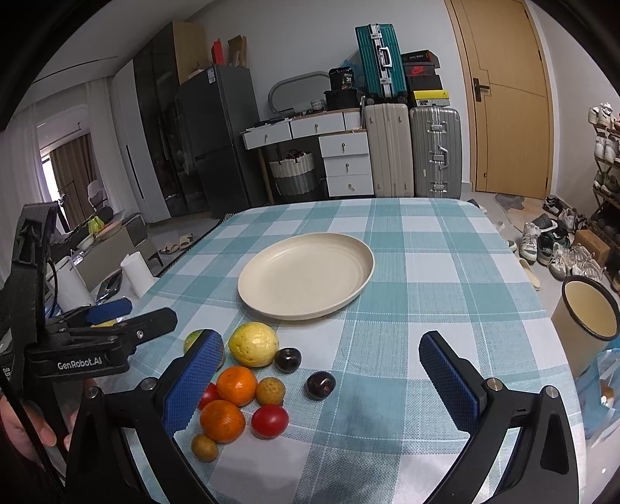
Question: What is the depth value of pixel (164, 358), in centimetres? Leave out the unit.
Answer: 25.6

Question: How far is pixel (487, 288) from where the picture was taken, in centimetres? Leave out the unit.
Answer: 26.4

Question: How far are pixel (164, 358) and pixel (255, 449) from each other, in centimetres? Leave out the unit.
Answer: 18.8

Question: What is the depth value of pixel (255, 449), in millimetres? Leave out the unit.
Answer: 157

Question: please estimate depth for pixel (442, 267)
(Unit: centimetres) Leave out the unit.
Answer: 31.9

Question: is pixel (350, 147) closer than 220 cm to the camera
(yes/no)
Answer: yes

